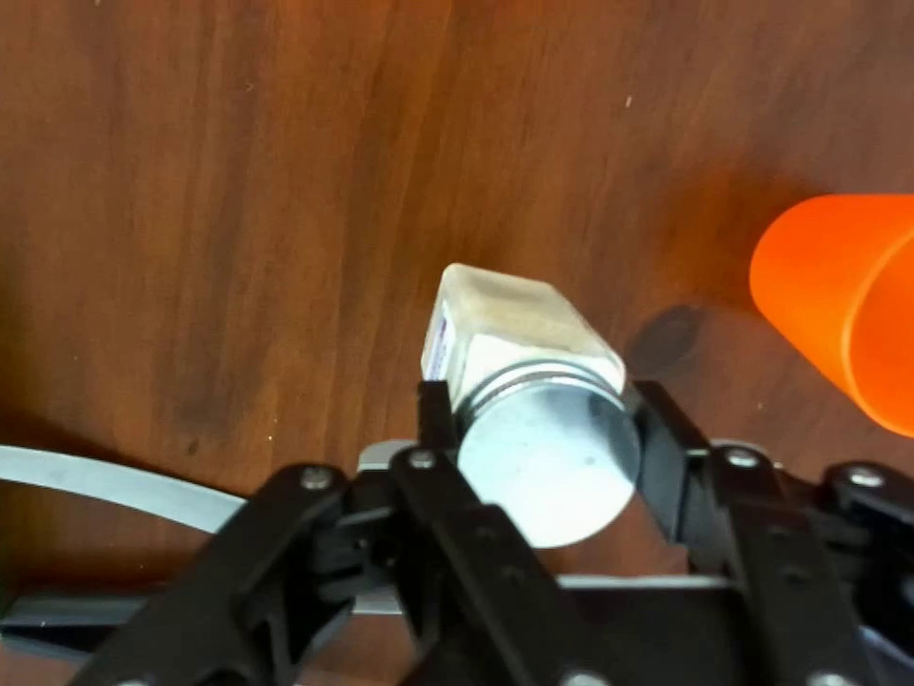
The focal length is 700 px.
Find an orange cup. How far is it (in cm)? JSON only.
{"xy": [808, 276], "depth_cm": 24.0}
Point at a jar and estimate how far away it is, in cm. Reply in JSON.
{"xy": [509, 309], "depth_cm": 19.1}
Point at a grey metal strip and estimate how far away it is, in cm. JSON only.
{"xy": [113, 485], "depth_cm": 30.9}
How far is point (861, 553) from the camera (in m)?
0.12
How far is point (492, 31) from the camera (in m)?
0.26
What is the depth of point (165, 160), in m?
0.27
